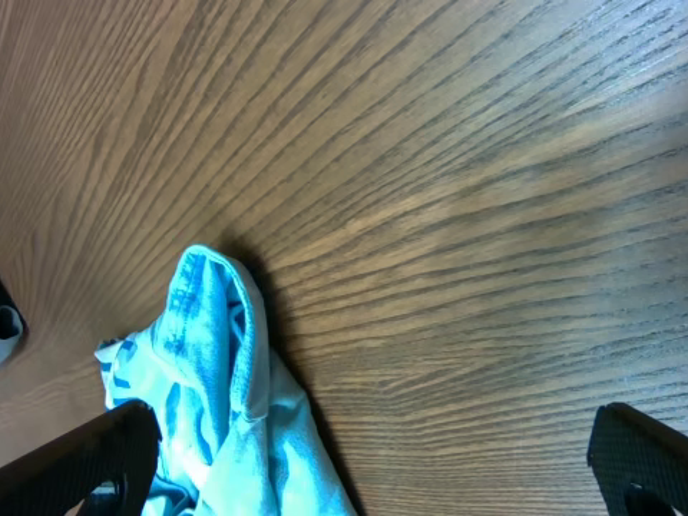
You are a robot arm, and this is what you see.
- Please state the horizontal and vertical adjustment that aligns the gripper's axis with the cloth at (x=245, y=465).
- left: 2.6 inches and down: 4.8 inches
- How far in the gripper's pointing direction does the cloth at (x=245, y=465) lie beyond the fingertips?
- 3.8 inches
